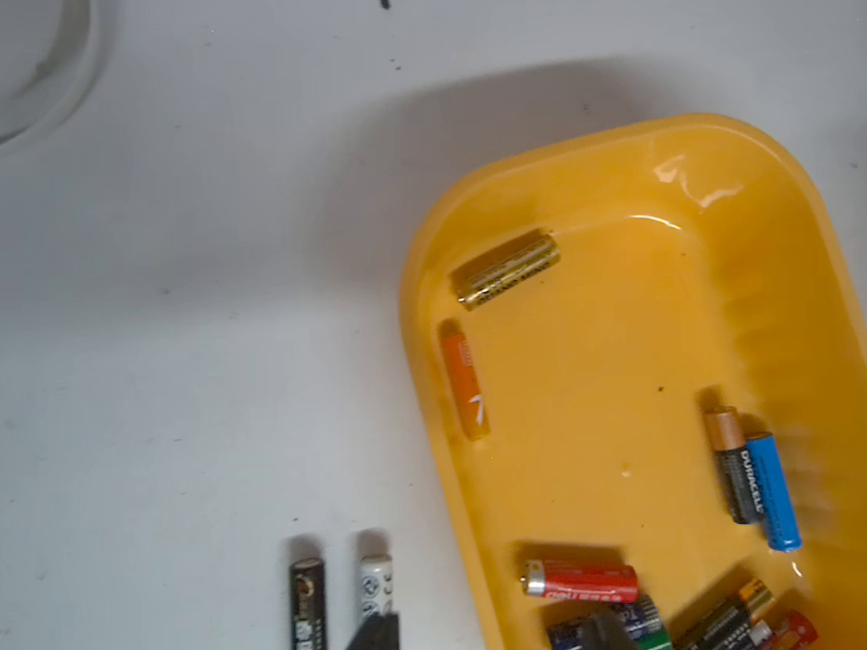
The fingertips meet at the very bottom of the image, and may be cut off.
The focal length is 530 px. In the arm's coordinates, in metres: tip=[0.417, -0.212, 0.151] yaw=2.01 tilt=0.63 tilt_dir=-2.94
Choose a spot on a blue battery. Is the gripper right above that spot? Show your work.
Blue battery: pixel (781, 529)
Going straight down, the gripper lands at: (455, 540)
Offset right in the picture ≈ 0.151 m
Offset up in the picture ≈ -0.011 m, after correcting for the viewing angle (in raw pixels, the point is above the landing spot)
Picture right, in the arm's axes = (cos(yaw), sin(yaw)) = (cos(2.01), sin(2.01)) = (-0.425, 0.905)
Picture up, in the arm's axes = (-sin(yaw), cos(yaw)) = (-0.905, -0.425)
Move = offset right × picture right + offset up × picture up = 0.151 × (-0.425, 0.905) + (-0.011) × (-0.905, -0.425) = (-0.054, 0.141) m
Target = tip + move = (0.417, -0.212) + (-0.054, 0.141) = (0.363, -0.071) m
Distance to move = √((-0.054)² + 0.141²) = 0.151 m
Lined up (within 0.02 m)? 0.151 ≥ 0.02, so no
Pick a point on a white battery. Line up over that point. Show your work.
White battery: pixel (378, 582)
Going straight down, the gripper lands at: (455, 540)
Offset right in the picture ≈ -0.025 m
Offset up in the picture ≈ -0.026 m
Picture right, in the arm's axes = (cos(yaw), sin(yaw)) = (cos(2.01), sin(2.01)) = (-0.425, 0.905)
Picture up, in the arm's axes = (-sin(yaw), cos(yaw)) = (-0.905, -0.425)
Move = offset right × picture right + offset up × picture up = -0.025 × (-0.425, 0.905) + (-0.026) × (-0.905, -0.425) = (0.034, -0.012) m
Target = tip + move = (0.417, -0.212) + (0.034, -0.012) = (0.451, -0.224) m
Distance to move = √(0.034² + (-0.012)²) = 0.036 m
Already lined up (within 0.02 m)? 0.036 ≥ 0.02, so no
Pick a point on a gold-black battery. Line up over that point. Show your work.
Gold-black battery: pixel (309, 614)
Going straight down, the gripper lands at: (455, 540)
Offset right in the picture ≈ -0.051 m
Offset up in the picture ≈ -0.036 m
Picture right, in the arm's axes = (cos(yaw), sin(yaw)) = (cos(2.01), sin(2.01)) = (-0.425, 0.905)
Picture up, in the arm's axes = (-sin(yaw), cos(yaw)) = (-0.905, -0.425)
Move = offset right × picture right + offset up × picture up = -0.051 × (-0.425, 0.905) + (-0.036) × (-0.905, -0.425) = (0.054, -0.031) m
Target = tip + move = (0.417, -0.212) + (0.054, -0.031) = (0.471, -0.243) m
Distance to move = √(0.054² + (-0.031)²) = 0.062 m
Already lined up (within 0.02 m)? 0.062 ≥ 0.02, so no
